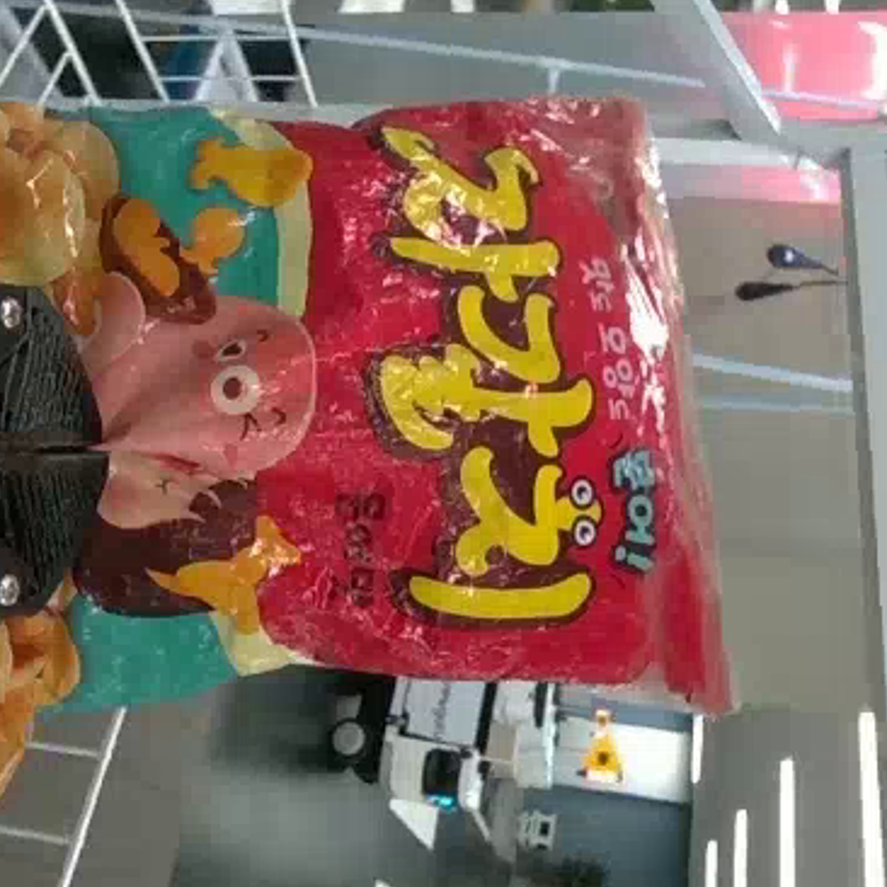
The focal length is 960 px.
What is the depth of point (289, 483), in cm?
19.1
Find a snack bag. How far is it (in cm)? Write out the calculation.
Pixel: (388, 347)
Endpoints: (236, 673), (238, 118)
Apparent span = sqrt((238 - 236)^2 + (673 - 118)^2) = 555 px
Physical span ≈ 12.1 cm
Depth = focal length * physical span / apparent span = 960 * 12.1 / 555 = 20.9 cm
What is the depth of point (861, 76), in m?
1.97
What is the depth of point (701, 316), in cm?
158.1
